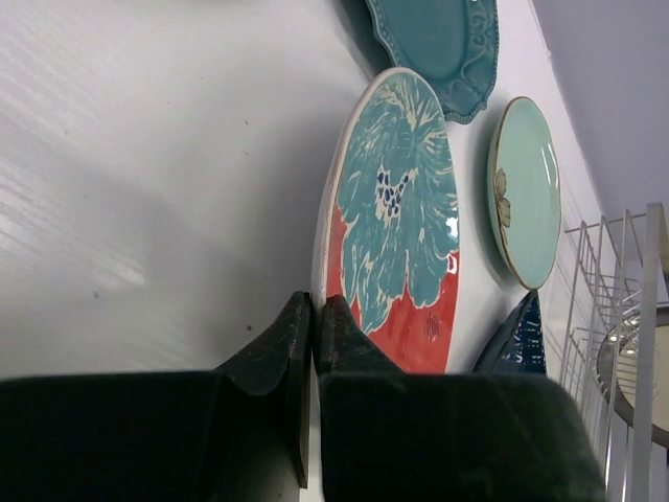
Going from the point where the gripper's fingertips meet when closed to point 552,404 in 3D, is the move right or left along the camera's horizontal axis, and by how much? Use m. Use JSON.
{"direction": "right", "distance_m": 0.023}

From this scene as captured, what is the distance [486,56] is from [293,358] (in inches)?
13.97

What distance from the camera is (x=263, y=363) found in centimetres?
8.5

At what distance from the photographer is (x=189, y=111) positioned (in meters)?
0.172

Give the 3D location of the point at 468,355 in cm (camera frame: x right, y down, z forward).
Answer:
(11.4, 8.5, 35.3)

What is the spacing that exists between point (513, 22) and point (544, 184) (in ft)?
0.613

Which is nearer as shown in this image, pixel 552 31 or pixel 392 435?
pixel 392 435

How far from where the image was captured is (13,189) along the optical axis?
5.04 inches

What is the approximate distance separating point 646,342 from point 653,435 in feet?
0.796

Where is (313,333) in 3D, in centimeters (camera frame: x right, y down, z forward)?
(-0.8, 2.3, 12.6)

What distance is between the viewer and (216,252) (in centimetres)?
18.0

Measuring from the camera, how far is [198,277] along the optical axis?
17.3 cm

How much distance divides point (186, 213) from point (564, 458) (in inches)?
6.48

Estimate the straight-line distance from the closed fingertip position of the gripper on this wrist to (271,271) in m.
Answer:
0.059

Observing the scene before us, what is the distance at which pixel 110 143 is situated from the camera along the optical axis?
14.9 centimetres

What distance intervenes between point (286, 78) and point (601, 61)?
0.561 m

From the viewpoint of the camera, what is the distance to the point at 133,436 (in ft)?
0.101

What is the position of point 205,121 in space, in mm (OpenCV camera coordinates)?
(-57, -59, 177)

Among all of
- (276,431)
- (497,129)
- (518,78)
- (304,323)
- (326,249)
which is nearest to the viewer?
(276,431)

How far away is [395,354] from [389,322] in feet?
0.063

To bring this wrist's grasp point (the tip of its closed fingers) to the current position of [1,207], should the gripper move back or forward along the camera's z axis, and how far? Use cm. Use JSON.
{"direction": "back", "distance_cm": 2.4}

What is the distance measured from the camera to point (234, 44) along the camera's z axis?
7.44 inches

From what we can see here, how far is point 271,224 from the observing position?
0.202 meters

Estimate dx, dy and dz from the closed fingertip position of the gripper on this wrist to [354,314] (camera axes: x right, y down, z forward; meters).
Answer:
(0.014, 0.012, 0.053)

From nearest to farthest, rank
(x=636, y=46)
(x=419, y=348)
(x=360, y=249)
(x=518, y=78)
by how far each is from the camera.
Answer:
(x=360, y=249) → (x=419, y=348) → (x=518, y=78) → (x=636, y=46)

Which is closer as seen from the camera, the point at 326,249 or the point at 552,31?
the point at 326,249

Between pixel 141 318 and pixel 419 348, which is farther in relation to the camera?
pixel 419 348
